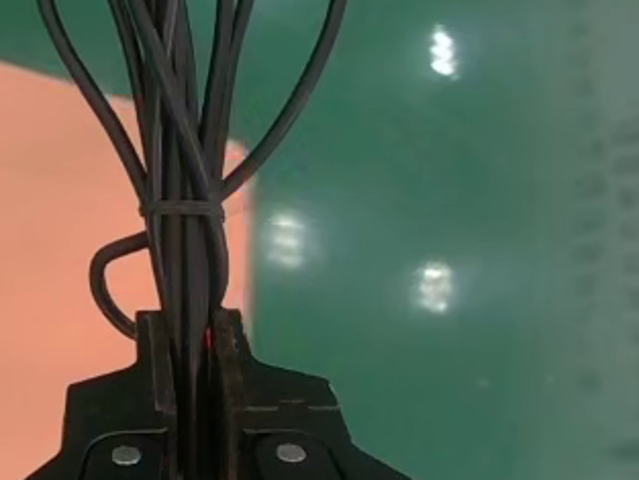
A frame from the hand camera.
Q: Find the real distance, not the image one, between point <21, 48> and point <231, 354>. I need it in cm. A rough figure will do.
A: About 40 cm, straight-line.
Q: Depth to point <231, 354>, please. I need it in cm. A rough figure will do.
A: 14 cm from the camera.
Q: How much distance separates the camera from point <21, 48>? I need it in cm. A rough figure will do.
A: That's 49 cm.
